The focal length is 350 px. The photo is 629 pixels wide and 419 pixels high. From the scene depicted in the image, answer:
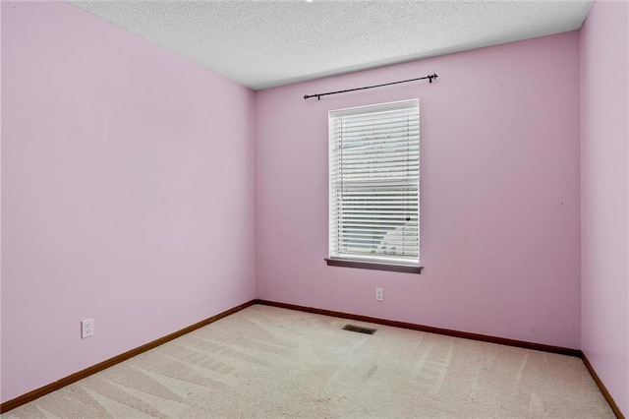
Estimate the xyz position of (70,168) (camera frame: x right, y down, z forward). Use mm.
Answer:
(-1644, -275, 2367)

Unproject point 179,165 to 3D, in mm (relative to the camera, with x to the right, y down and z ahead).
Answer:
(-1240, -401, 3227)

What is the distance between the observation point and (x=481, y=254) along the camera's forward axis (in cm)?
305

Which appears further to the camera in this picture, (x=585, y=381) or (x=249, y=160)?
(x=249, y=160)

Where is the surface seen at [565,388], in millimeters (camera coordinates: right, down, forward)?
(1615, 1147, 2262)

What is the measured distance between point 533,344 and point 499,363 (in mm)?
481

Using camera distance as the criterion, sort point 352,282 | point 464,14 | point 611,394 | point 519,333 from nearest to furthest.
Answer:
1. point 611,394
2. point 464,14
3. point 519,333
4. point 352,282

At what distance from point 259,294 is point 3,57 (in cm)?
312

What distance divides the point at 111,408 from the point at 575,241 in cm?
340

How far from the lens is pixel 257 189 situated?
421 centimetres

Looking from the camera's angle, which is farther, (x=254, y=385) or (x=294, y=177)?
(x=294, y=177)

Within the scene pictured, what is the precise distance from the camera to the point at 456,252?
3.15 meters

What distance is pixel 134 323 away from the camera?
2811mm

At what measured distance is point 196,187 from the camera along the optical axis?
11.2ft

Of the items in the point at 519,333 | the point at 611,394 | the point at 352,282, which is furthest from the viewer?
the point at 352,282

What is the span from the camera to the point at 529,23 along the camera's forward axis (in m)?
2.60

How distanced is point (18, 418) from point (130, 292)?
38.8 inches

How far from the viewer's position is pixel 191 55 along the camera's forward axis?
10.4 ft

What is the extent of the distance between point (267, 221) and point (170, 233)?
1247 millimetres

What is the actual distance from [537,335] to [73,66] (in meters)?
4.02

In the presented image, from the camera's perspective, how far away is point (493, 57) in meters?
2.98

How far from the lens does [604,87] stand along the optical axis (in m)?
2.17

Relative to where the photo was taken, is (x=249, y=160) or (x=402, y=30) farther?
(x=249, y=160)
